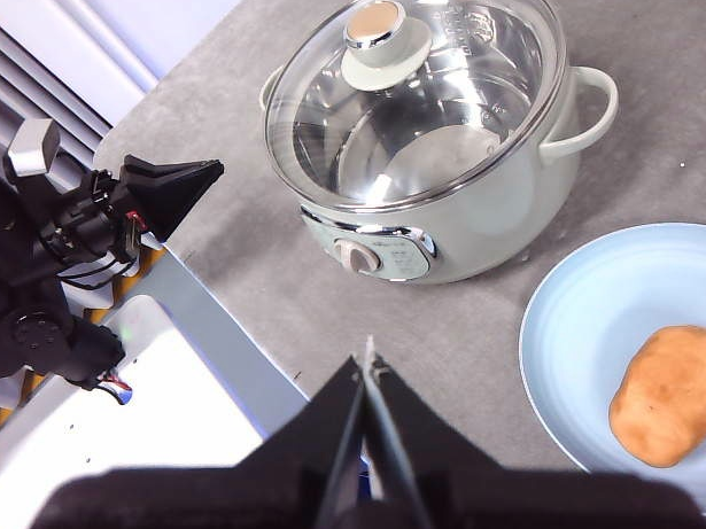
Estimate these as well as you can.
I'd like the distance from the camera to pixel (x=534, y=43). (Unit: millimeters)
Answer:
Approx. 382 mm
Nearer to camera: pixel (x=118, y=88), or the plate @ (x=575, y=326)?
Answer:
The plate @ (x=575, y=326)
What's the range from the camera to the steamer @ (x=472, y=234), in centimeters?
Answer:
Approx. 38.4 cm
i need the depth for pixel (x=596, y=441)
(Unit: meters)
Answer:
Approx. 0.349 m
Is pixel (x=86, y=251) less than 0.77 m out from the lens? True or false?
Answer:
True
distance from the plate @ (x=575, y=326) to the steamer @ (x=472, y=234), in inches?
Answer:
Approx. 4.2 in
